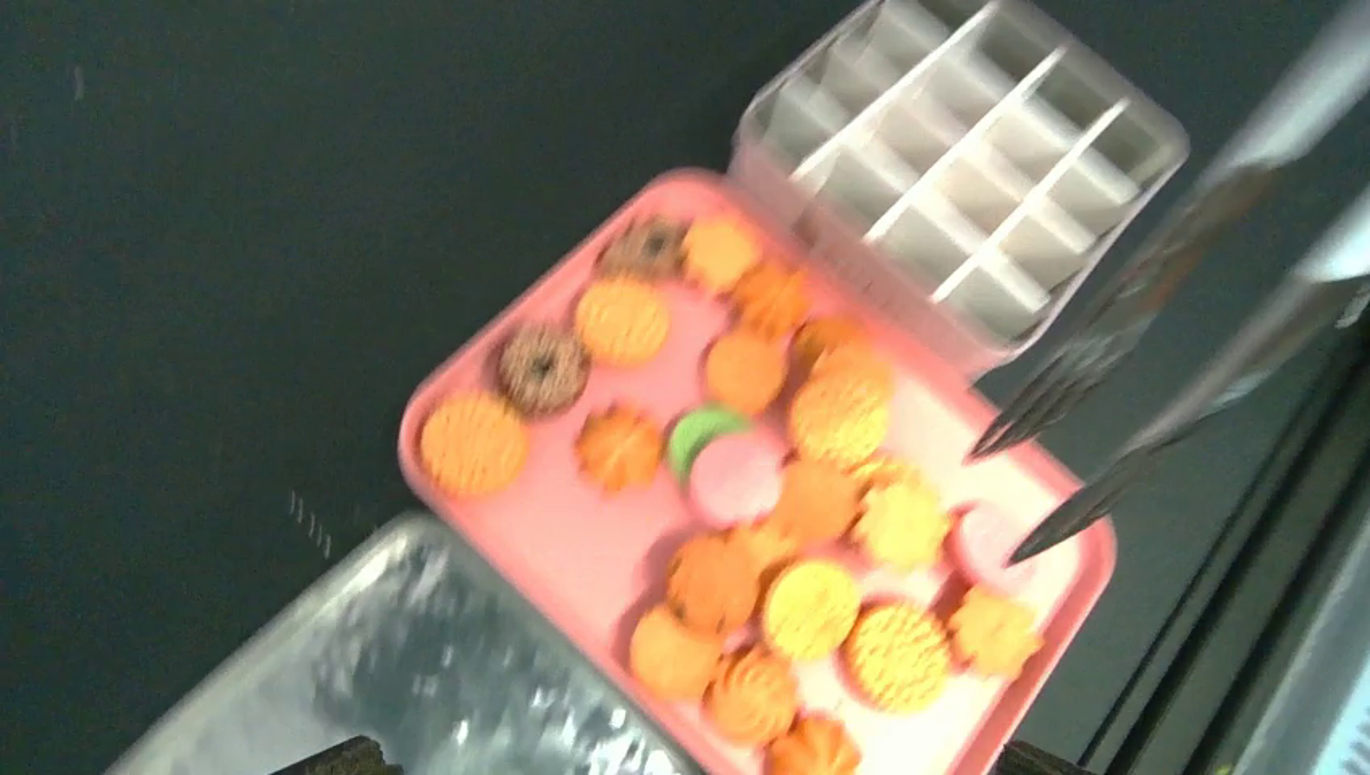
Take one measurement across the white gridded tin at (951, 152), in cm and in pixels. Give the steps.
Actual size ≈ 18.3 cm
Opposite edges: (818, 42), (1090, 268)
Size in the image = √((1090 − 818)² + (268 − 42)²) = 354 px
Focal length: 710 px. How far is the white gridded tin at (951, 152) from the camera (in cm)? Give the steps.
Distance from the camera = focal length × actual size / size in the image = 710 × 18.3 / 354 = 36.7 cm
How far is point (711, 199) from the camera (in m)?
0.383
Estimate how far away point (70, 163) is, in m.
0.354
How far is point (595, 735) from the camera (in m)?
0.303
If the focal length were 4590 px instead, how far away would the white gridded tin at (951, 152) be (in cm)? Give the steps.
Distance from the camera = focal length × actual size / size in the image = 4590 × 18.3 / 354 = 237.3 cm
